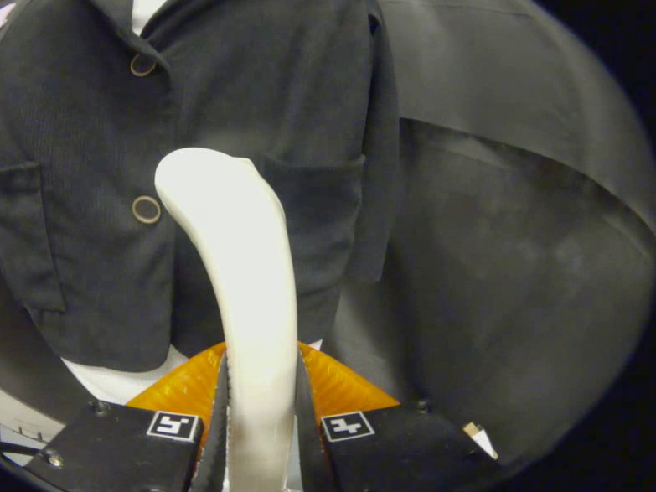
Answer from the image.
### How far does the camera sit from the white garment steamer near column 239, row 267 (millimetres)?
about 109 mm

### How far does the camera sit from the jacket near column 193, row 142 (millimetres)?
about 141 mm

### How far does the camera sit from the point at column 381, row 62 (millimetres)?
about 191 mm

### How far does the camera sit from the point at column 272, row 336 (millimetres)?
about 109 mm

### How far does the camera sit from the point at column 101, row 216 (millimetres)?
about 132 mm

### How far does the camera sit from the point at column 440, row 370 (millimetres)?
about 542 mm

